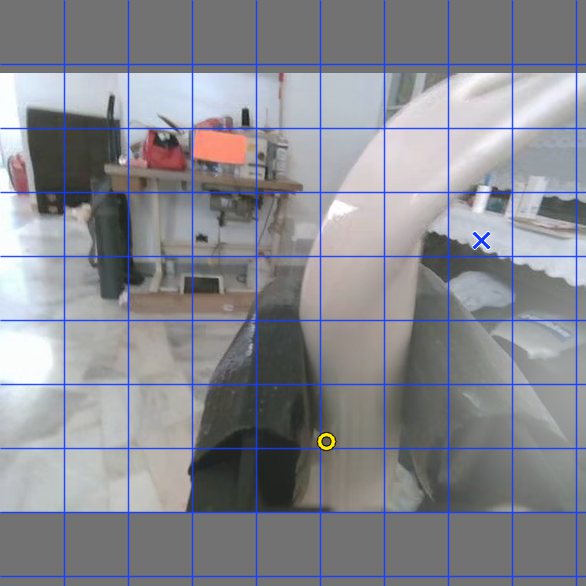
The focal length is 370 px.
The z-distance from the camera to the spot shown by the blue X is 129.6cm.
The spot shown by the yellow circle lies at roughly 7.6cm from the camera.
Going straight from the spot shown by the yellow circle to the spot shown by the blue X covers 139.5cm.
